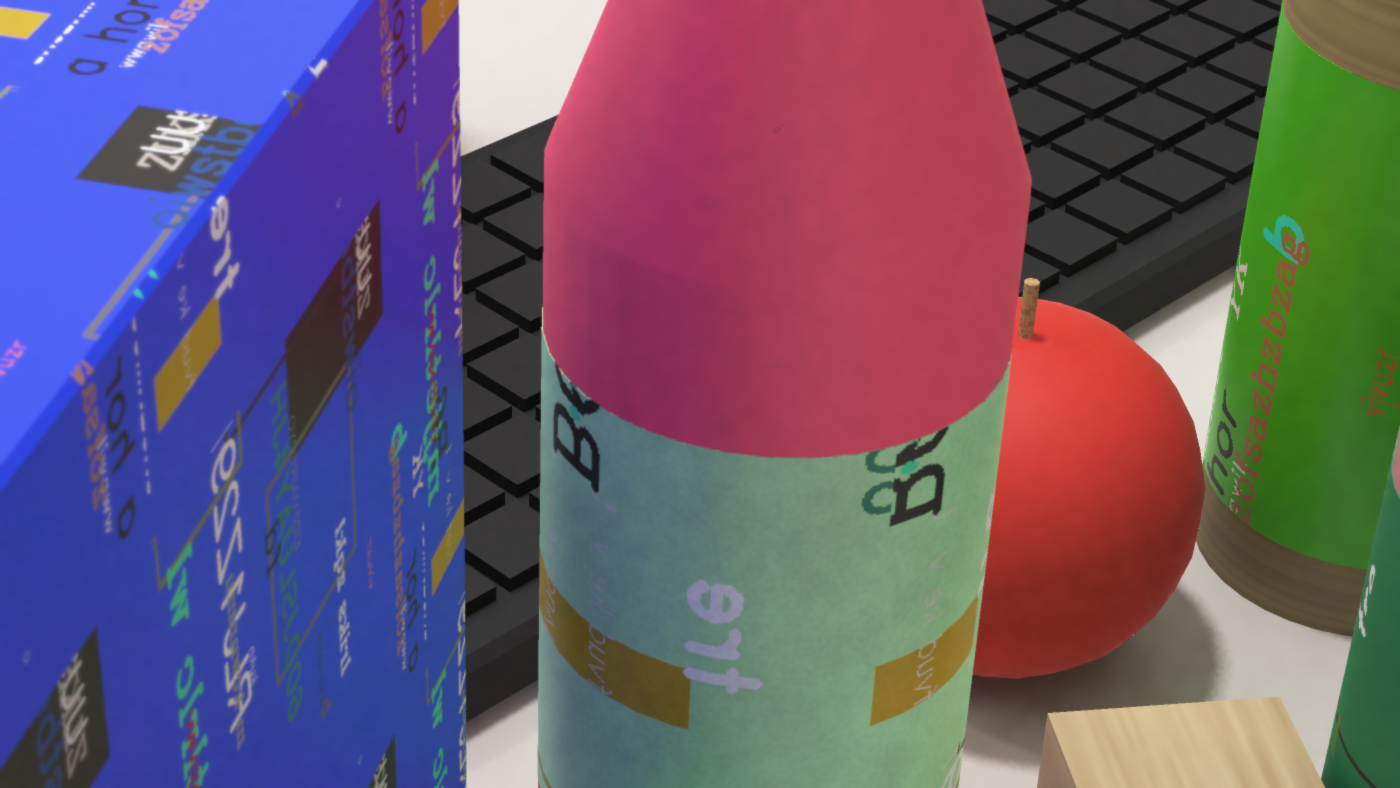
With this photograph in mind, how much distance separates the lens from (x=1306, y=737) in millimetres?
466

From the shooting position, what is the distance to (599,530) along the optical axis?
0.34 m

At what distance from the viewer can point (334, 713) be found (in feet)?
0.95

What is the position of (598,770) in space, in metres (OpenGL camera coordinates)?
(-0.013, -0.050, -0.367)

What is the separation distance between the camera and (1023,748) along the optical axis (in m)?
0.46

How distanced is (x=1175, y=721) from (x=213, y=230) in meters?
0.22

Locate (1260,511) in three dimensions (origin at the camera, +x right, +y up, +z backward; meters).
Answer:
(0.099, -0.021, -0.486)

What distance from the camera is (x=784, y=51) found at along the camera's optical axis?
12.14 inches

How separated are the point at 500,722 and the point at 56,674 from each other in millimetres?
252

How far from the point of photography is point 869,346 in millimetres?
321

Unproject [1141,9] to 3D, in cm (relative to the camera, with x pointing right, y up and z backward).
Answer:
(10.5, 9.1, -65.7)

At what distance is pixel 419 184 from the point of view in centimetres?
28.8

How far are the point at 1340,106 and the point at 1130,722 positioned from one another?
106 mm

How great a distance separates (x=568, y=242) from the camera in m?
0.33

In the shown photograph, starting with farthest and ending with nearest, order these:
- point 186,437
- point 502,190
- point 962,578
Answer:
1. point 502,190
2. point 962,578
3. point 186,437

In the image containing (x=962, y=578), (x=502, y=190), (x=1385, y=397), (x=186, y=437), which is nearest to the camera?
(x=186, y=437)

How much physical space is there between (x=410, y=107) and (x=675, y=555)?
0.265 feet

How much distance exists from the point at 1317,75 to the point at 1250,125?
169 mm

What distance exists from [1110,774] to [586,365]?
0.12 metres

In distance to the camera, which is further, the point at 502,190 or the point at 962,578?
the point at 502,190

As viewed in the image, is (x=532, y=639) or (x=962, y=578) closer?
(x=962, y=578)

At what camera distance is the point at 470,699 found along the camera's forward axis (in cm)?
45.6

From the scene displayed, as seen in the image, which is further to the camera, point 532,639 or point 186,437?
point 532,639
